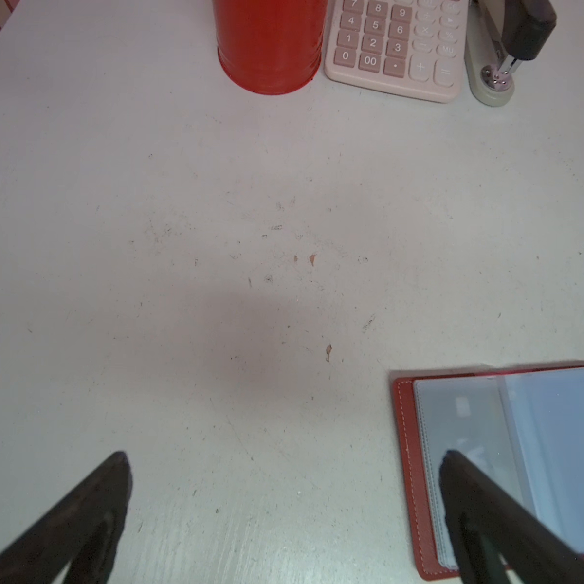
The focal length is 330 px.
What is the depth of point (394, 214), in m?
0.253
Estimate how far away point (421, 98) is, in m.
0.279
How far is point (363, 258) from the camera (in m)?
0.241
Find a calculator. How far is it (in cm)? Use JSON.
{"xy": [394, 43], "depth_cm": 27.9}
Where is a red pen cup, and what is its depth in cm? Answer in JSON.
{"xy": [268, 31], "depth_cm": 23.1}
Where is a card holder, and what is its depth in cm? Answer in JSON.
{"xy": [543, 428], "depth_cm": 20.7}
